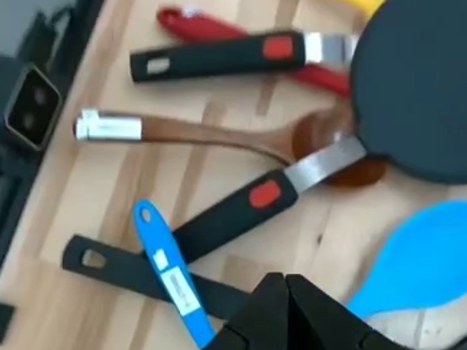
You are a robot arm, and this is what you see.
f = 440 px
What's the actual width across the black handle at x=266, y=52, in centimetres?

roughly 2.2 centimetres

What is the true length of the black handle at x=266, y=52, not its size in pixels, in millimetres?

118 millimetres, roughly.

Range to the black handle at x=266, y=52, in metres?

Depth: 0.287 metres.

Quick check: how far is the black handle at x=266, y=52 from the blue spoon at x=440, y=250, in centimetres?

Just about 17.0 centimetres.

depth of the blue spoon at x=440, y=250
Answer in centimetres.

Roughly 27.3 centimetres.

